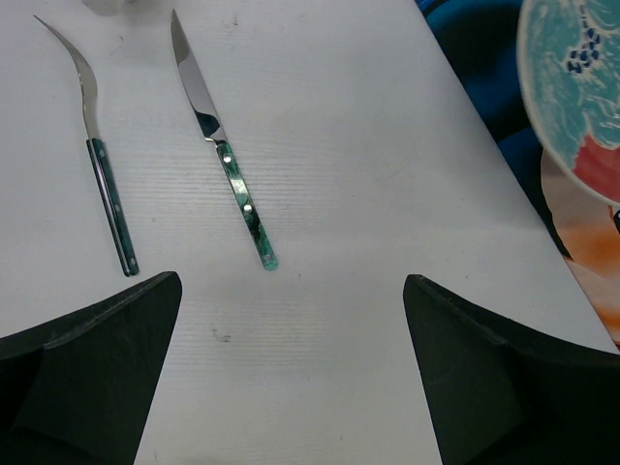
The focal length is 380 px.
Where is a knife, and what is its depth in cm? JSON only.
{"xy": [209, 121], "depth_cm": 32.3}
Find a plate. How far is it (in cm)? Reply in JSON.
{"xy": [569, 38], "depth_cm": 26.2}
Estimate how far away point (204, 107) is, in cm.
32.2
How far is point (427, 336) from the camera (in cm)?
12.3
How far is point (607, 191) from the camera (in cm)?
26.0
